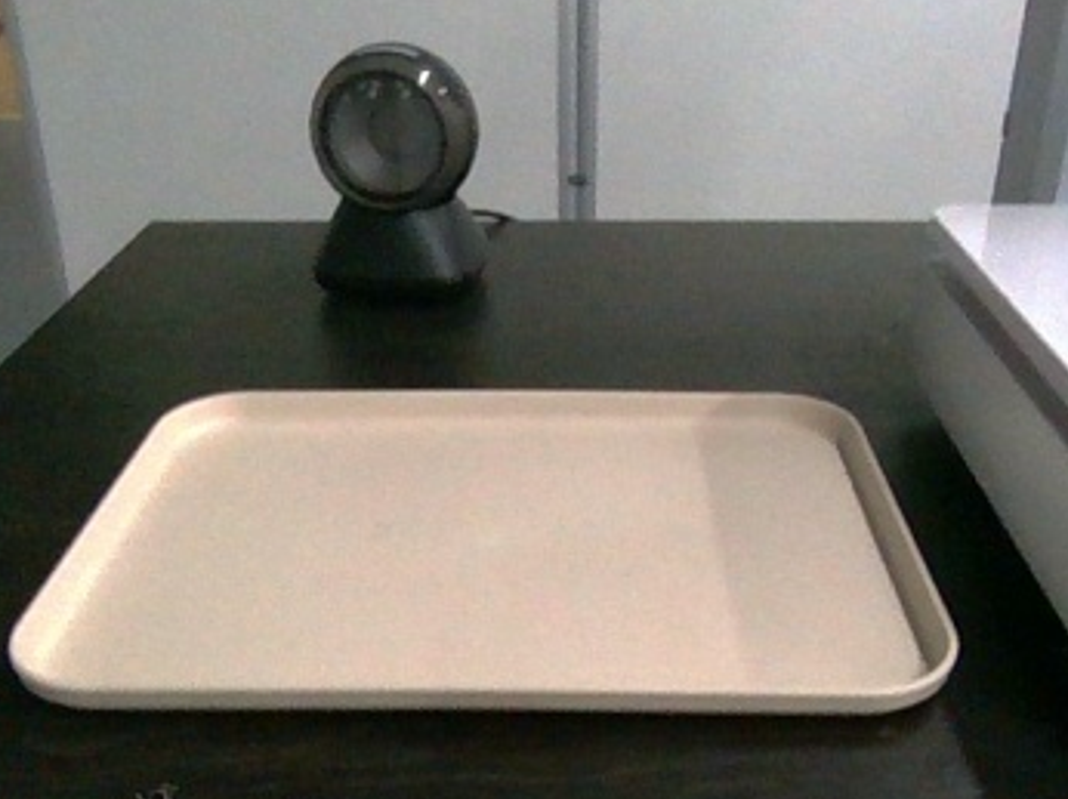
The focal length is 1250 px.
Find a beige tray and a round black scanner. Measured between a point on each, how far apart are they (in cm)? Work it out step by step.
Beige tray: at (483, 556), depth ≈ 46.4 cm
Round black scanner: at (396, 161), depth ≈ 68.6 cm
Difference across the image ≈ 22.8 cm
Depth difference = 68.6 - 46.4 = 22.2 cm
Distance = √(difference across the image² + depth difference²) = √(22.8² + 22.2²) = 31.8 cm
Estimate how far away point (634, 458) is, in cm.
53.2
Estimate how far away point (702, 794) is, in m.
0.359
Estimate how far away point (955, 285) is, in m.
0.515
